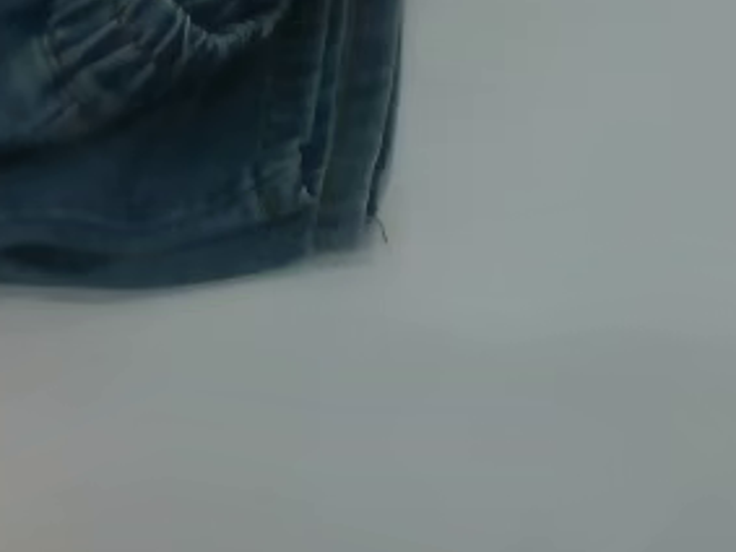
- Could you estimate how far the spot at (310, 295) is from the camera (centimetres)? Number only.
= 49.8
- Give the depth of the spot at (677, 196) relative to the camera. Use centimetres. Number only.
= 49.2
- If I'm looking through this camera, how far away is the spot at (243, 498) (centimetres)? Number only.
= 46.5
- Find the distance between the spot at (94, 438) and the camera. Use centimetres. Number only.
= 48.4
